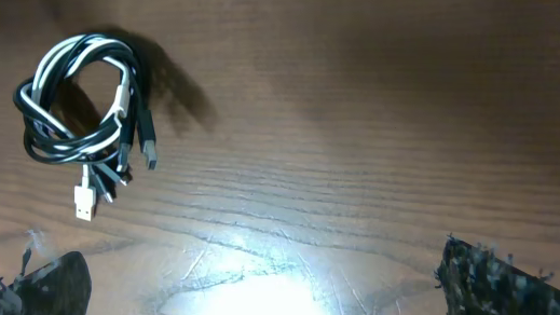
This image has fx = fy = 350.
Prompt: side-to-side offset of the white plug near (86, 203) from fingertips
Report lengths in centimeters. Round it.
Response: left 12

Prompt: side-to-side offset of the black plug near (148, 150) from fingertips
Report lengths in centimeters. Round it.
Response: left 7

Prompt: How far forward, along the gripper's axis, is the white plug near (86, 203) from the tips of the jaws? Report lengths in centimeters. Round it. Leave out the unit.
Response: 14

Prompt: Would the black plug near (148, 150) remain out ahead of the end effector after it moves 24 centimeters forward? Write 1 for yes and 0 for no.
Response: 0

